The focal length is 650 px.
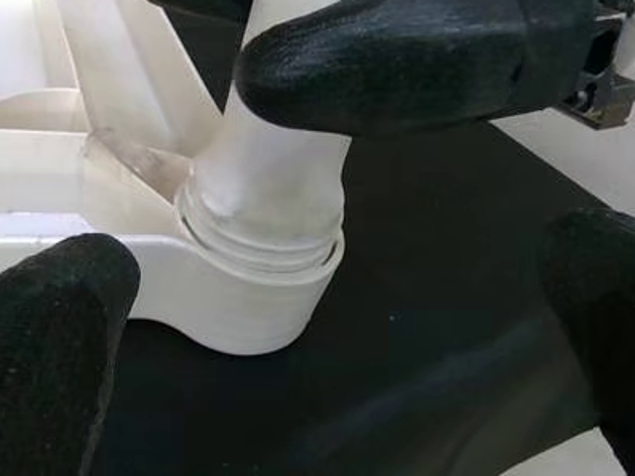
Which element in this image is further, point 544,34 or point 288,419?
point 288,419

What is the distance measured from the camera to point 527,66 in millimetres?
113

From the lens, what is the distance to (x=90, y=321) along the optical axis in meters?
0.079

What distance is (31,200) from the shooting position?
9.07 inches

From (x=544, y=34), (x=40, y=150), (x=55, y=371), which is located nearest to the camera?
(x=55, y=371)

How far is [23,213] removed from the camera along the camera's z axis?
0.231 m

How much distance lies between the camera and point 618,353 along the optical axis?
83 millimetres

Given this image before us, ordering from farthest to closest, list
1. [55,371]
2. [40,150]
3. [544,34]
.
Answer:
[40,150], [544,34], [55,371]

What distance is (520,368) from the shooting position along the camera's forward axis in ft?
0.952

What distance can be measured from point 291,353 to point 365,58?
0.174m

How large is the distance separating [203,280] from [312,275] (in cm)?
3.8

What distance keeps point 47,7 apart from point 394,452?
31.0cm

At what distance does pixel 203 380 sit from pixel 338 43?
16.4 centimetres

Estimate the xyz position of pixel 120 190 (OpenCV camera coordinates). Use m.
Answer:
(-0.072, -0.017, 0.236)

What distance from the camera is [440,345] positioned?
28.0cm

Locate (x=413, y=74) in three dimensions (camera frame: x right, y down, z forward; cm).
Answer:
(1.5, -2.6, 10.1)

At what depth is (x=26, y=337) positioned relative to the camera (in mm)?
69

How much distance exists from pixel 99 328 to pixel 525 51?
0.081 meters

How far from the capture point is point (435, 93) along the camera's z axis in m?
0.105

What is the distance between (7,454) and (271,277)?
0.165 m

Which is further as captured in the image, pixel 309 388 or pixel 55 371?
pixel 309 388

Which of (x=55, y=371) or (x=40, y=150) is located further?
(x=40, y=150)

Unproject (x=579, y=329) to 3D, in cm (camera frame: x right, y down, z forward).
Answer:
(3.6, 1.2, 9.2)
